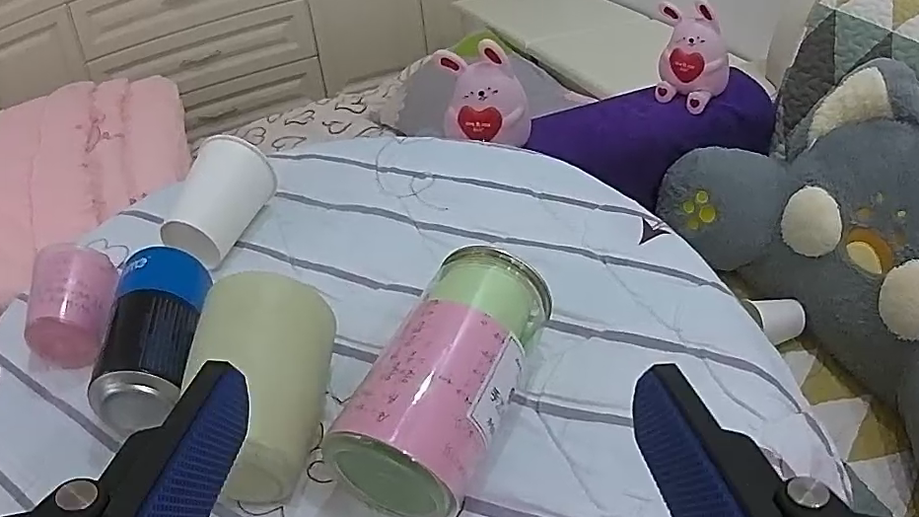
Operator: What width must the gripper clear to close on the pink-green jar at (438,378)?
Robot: 2.5 inches.
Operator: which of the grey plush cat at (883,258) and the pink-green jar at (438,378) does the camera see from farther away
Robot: The grey plush cat.
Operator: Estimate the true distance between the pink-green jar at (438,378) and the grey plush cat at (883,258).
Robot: 24.4 inches.
